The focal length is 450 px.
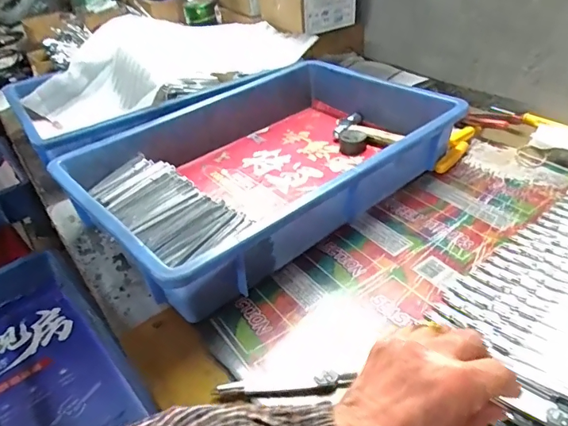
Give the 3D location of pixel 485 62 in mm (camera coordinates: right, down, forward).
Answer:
(305, -228, 682)

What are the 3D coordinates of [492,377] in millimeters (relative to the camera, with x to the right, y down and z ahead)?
(110, 87, 236)

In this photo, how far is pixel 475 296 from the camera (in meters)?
0.399

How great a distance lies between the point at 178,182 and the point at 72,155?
0.438ft

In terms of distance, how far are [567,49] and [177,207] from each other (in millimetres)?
546

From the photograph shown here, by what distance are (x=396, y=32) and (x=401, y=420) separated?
2.427ft

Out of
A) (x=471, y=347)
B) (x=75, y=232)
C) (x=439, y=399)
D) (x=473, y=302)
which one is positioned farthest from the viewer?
(x=75, y=232)

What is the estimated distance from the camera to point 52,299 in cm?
68.2

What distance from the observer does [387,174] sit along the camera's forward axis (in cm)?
49.8

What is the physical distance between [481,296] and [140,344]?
311 millimetres

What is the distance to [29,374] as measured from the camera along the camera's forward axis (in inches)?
22.87

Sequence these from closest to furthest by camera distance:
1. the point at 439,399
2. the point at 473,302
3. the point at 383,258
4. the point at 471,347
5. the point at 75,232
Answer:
1. the point at 439,399
2. the point at 471,347
3. the point at 473,302
4. the point at 383,258
5. the point at 75,232

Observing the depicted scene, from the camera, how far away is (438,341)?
0.259 meters

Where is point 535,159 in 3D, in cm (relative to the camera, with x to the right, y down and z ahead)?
(32.5, -6.9, 58.2)

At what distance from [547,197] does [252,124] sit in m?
0.444

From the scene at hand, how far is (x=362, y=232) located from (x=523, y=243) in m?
0.160

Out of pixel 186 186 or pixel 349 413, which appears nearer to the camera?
pixel 349 413

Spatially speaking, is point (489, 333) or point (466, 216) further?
point (466, 216)

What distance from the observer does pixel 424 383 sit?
0.767ft

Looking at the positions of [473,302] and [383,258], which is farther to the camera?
[383,258]

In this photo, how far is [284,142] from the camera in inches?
26.01

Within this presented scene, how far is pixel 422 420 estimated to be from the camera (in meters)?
0.226

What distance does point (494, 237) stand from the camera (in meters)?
0.471
